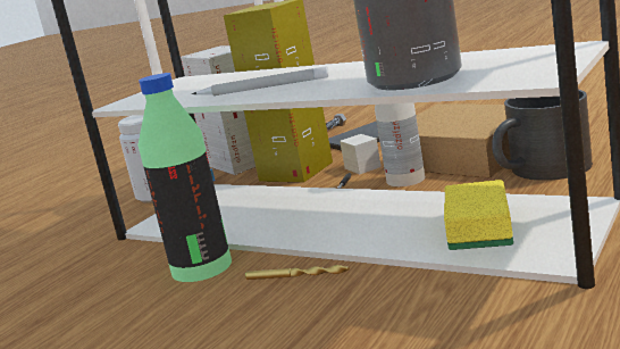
the box located at x=287, y=131 depth value:
87.9 cm.
the marker located at x=266, y=82 depth from viewpoint:
70.8 cm.
distance from the jar located at x=404, y=9 to the marker located at x=266, y=82:
19.5 cm.
